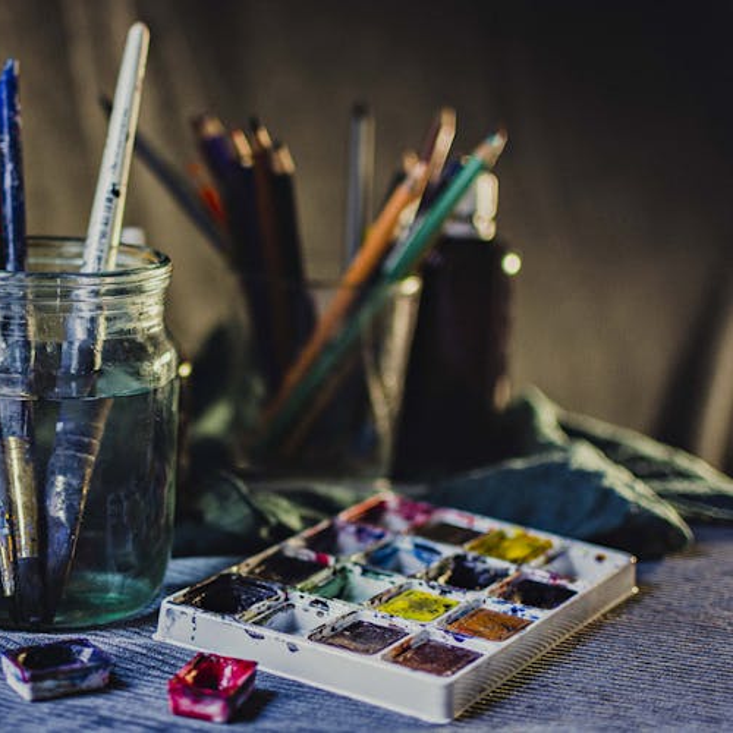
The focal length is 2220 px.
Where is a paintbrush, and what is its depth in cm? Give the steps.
Position in the image: (90, 332)
Edges: (46, 617), (138, 24)
Span in the image = sqrt((138 - 46)^2 + (617 - 24)^2) = 600 px
True span: about 16.5 cm
Depth = focal length * true span / span in the image = 2220 * 16.5 / 600 = 61.0 cm
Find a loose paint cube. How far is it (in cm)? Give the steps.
Position in the image: (56, 669)
Edges: (5, 672), (112, 664)
Span in the image = sqrt((112 - 5)^2 + (672 - 664)^2) = 107 px
True span: about 2.8 cm
Depth = focal length * true span / span in the image = 2220 * 2.8 / 107 = 58.1 cm
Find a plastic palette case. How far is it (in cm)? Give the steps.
Position in the image: (402, 603)
Edges: (160, 620), (635, 590)
Span in the image = sqrt((635 - 160)^2 + (620 - 590)^2) = 476 px
True span: about 13.5 cm
Depth = focal length * true span / span in the image = 2220 * 13.5 / 476 = 63.0 cm
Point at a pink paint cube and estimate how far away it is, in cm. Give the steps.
Position in the image: (211, 688)
Edges: (169, 701), (254, 673)
Span in the image = sqrt((254 - 169)^2 + (701 - 673)^2) = 89 px
True span: about 2.3 cm
Depth = focal length * true span / span in the image = 2220 * 2.3 / 89 = 57.4 cm
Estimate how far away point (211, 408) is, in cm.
81.6
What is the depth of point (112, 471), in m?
0.622
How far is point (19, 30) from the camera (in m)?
0.797
